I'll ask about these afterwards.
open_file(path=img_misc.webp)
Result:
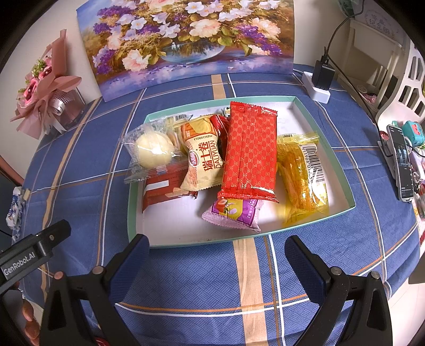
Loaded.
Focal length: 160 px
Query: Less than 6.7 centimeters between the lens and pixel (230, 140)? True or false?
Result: False
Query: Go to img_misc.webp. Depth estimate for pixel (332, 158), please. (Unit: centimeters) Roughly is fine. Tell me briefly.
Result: Maybe 20 centimeters.
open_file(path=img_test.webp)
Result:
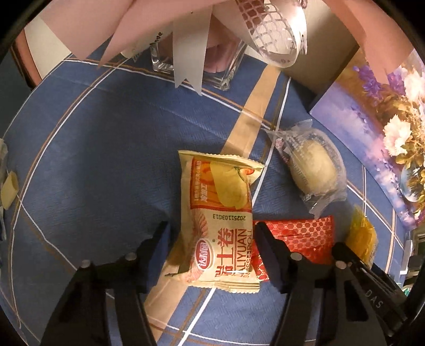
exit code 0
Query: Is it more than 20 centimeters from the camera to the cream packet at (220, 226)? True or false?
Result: False
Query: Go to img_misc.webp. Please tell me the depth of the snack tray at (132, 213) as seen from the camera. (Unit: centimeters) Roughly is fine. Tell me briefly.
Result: Around 19 centimeters.
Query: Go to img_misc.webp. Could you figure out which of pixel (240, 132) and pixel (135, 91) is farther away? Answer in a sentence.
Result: Pixel (135, 91) is deeper.
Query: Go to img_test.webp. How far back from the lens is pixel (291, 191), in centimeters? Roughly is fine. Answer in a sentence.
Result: I'd estimate 15 centimeters.
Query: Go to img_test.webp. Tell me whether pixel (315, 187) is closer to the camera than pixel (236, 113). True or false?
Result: True
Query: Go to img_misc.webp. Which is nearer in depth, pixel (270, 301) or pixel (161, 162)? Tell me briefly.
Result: Pixel (270, 301).
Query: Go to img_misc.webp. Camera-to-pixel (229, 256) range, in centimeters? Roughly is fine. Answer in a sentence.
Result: That's 18 centimeters.
